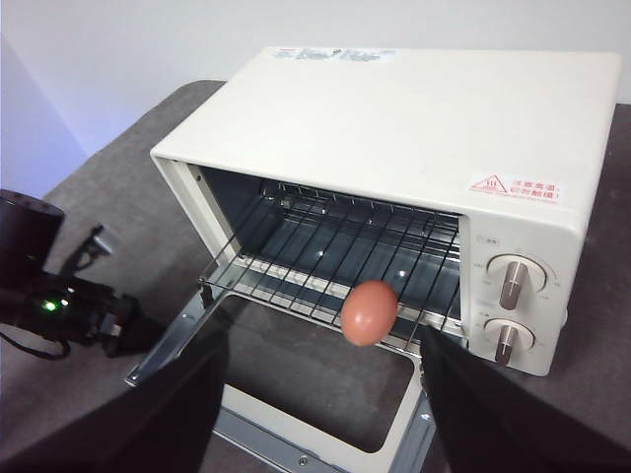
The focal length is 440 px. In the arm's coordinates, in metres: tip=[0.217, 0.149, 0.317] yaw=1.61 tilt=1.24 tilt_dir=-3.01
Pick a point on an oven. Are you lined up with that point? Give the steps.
Oven: pixel (414, 108)
Where the gripper would land if lowered straight down: below the image
Offset right in the image: about 0.058 m
Offset up in the image: about 0.273 m
Image right, in the arm's axes = (cos(yaw), sin(yaw)) = (cos(1.61), sin(1.61)) = (-0.039, 0.999)
Image up, in the arm's axes = (-sin(yaw), cos(yaw)) = (-0.999, -0.039)
Move = offset right * image right + offset up * image up = 0.058 * (-0.039, 0.999) + 0.273 * (-0.999, -0.039) = (-0.275, 0.047) m
New position = tip + move = (0.217, 0.149) + (-0.275, 0.047) = (-0.058, 0.196) m
Length of the move = sqrt((-0.275)^2 + 0.047^2) = 0.279 m
Lined up (within 0.02 m)? 0.279 >= 0.02, so no
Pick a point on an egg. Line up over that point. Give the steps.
Egg: pixel (371, 312)
Where the gripper would land if lowered straight down: below the image
Offset right in the image: about -0.010 m
Offset up in the image: about 0.164 m
Image right, in the arm's axes = (cos(yaw), sin(yaw)) = (cos(1.61), sin(1.61)) = (-0.039, 0.999)
Image up, in the arm's axes = (-sin(yaw), cos(yaw)) = (-0.999, -0.039)
Move = offset right * image right + offset up * image up = -0.010 * (-0.039, 0.999) + 0.164 * (-0.999, -0.039) = (-0.163, -0.016) m
New position = tip + move = (0.217, 0.149) + (-0.163, -0.016) = (0.054, 0.133) m
Length of the move = sqrt((-0.163)^2 + (-0.016)^2) = 0.164 m
Lined up before moving (within 0.02 m)? 0.164 >= 0.02, so no
